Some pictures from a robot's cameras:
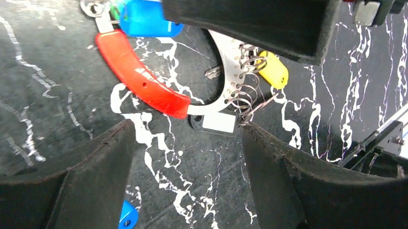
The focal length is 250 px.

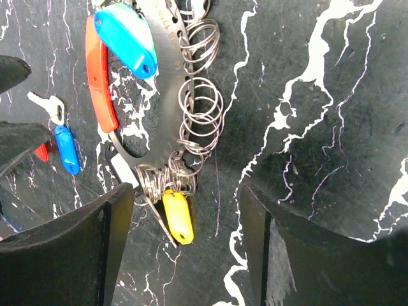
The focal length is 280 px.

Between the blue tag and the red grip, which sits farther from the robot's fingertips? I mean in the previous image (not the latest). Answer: the blue tag
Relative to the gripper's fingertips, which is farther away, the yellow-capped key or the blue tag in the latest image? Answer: the blue tag
